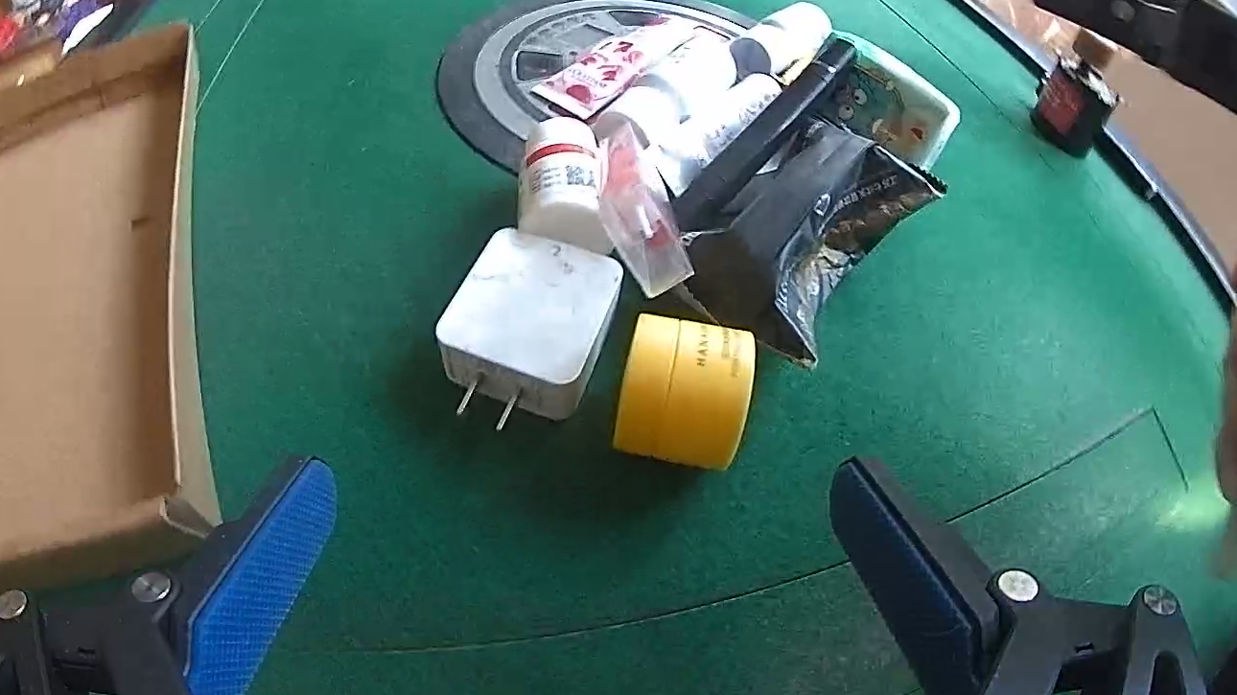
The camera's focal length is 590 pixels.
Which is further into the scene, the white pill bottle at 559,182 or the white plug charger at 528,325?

white pill bottle

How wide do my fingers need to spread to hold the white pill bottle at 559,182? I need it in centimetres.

2.8

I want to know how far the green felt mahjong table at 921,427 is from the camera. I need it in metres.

0.179

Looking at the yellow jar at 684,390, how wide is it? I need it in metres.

0.033

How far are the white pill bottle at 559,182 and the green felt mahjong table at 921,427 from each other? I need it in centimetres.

15.1

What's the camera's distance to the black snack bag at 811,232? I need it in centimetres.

18.5

